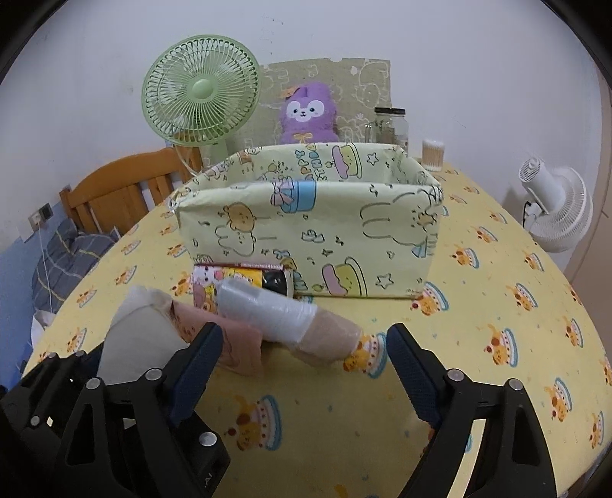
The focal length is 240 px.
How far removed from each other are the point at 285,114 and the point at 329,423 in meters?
0.58

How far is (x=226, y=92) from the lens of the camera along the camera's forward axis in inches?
12.12

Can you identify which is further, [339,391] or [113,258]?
[113,258]

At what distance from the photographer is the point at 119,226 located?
785mm

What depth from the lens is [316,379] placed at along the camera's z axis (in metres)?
0.14

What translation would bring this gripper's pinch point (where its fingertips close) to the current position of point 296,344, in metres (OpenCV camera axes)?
(-0.006, 0.014, 0.009)

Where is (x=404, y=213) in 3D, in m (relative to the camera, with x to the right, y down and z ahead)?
(0.062, -0.030, 0.134)

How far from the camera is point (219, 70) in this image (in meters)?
0.28

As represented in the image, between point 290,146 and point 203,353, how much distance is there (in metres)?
0.25

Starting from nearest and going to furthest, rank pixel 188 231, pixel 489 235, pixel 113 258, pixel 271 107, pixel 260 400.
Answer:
1. pixel 260 400
2. pixel 188 231
3. pixel 489 235
4. pixel 113 258
5. pixel 271 107

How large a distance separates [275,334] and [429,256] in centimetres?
11.8

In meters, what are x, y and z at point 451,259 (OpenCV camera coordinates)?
(0.157, -0.004, 0.217)

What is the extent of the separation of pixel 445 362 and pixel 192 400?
156 millimetres

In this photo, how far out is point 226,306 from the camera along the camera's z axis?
13.8 cm

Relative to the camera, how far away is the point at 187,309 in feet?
0.47

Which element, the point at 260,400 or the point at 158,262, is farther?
the point at 158,262

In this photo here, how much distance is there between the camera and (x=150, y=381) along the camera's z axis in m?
0.07

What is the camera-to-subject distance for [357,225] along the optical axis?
0.483ft

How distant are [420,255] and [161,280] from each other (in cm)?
26.2

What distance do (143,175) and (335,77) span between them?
2.254 ft

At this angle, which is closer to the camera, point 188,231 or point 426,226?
point 426,226

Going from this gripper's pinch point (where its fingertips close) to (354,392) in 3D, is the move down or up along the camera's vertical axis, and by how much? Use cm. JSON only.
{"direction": "down", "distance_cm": 4.5}

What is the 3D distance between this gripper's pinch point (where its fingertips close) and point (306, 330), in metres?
0.009

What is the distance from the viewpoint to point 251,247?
170 mm

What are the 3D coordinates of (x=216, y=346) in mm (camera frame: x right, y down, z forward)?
(-43, 41, 105)

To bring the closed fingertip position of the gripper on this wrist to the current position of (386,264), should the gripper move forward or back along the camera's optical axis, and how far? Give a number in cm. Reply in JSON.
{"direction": "forward", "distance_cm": 3.2}

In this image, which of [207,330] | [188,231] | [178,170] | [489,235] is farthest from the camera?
[178,170]
